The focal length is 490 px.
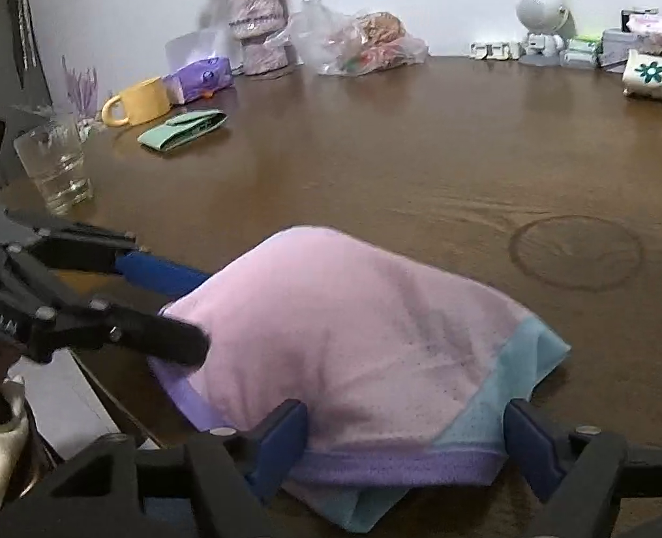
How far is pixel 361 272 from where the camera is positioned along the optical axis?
199 mm

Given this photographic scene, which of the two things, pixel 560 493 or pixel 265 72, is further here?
pixel 265 72

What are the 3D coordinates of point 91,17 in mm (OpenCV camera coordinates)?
(-1150, -1155, 1862)

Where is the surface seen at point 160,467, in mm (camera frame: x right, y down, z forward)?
(-34, 37, 84)

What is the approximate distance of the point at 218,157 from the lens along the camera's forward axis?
54.4 centimetres

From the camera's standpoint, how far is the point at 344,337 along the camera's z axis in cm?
17.6

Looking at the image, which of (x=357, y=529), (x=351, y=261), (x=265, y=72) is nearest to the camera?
(x=357, y=529)

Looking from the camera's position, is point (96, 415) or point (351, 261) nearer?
point (351, 261)

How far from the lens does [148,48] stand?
163.4 cm

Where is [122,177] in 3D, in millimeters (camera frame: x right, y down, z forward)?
(-274, -120, 593)

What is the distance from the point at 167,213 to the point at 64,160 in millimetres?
214

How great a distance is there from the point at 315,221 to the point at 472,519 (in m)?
0.242

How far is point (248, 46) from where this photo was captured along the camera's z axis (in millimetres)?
1073

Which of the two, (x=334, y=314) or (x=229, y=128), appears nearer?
(x=334, y=314)

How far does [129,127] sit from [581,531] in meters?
1.046

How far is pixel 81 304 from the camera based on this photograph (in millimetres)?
175

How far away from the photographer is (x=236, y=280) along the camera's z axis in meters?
0.216

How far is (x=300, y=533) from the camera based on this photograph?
0.453ft

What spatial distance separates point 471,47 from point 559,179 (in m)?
0.608

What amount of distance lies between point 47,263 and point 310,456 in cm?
18.6

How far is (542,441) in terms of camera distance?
10.0 cm

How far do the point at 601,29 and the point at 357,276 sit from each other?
712mm

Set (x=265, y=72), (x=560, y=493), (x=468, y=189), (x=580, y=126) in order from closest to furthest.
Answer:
1. (x=560, y=493)
2. (x=468, y=189)
3. (x=580, y=126)
4. (x=265, y=72)
